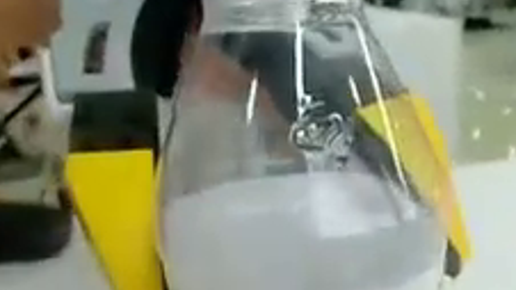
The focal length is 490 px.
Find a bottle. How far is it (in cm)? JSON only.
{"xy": [304, 240], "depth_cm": 6.9}
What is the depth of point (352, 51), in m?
0.077
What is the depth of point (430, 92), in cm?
184.3
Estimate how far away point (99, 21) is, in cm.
13.7
